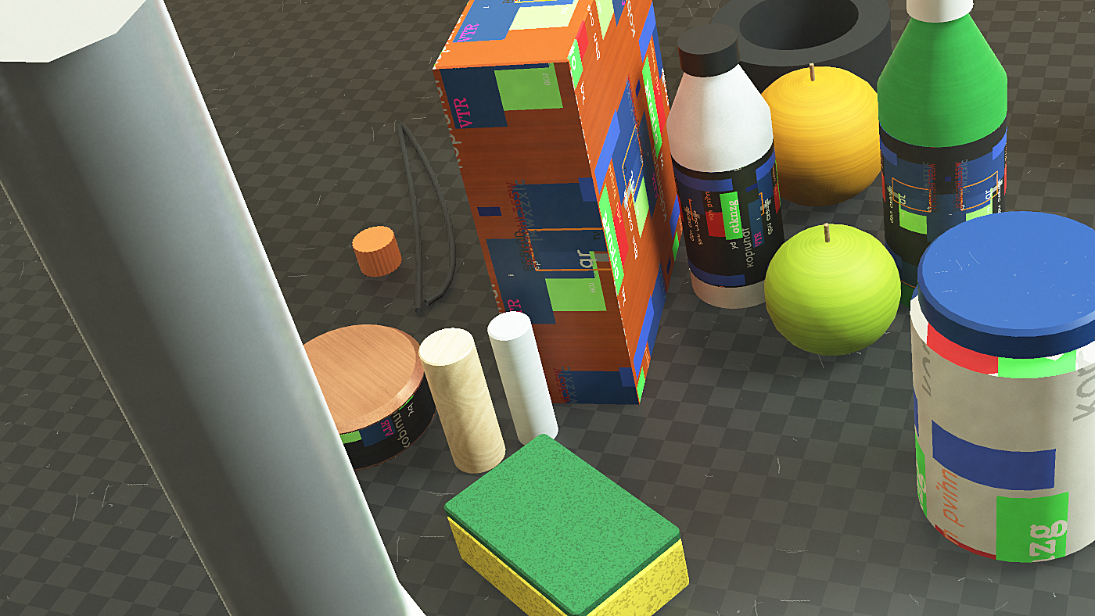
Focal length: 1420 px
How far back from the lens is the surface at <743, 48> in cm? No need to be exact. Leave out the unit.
90
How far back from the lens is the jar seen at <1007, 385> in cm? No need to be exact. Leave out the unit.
54
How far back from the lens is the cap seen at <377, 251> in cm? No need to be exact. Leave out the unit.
85
